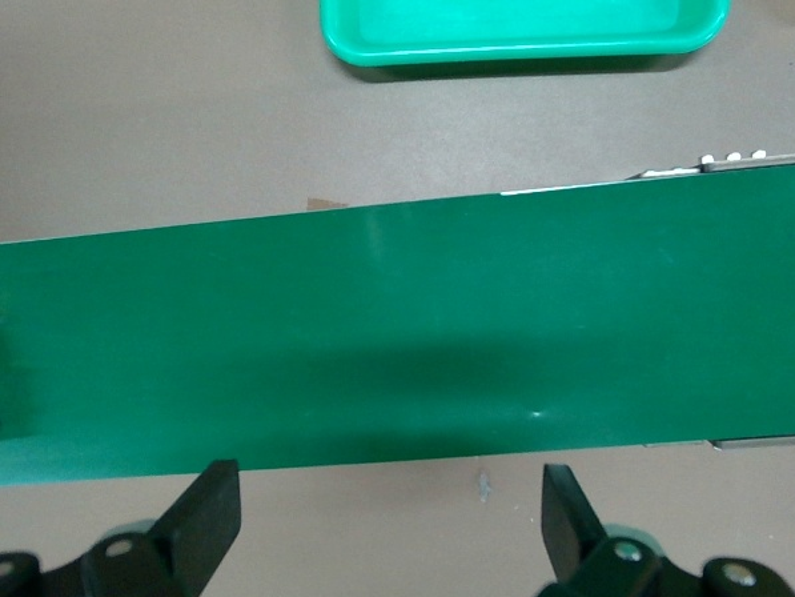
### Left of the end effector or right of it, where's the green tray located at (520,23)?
Right.

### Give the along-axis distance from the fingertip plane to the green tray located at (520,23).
0.204m.

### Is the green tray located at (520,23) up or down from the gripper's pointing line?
Up.

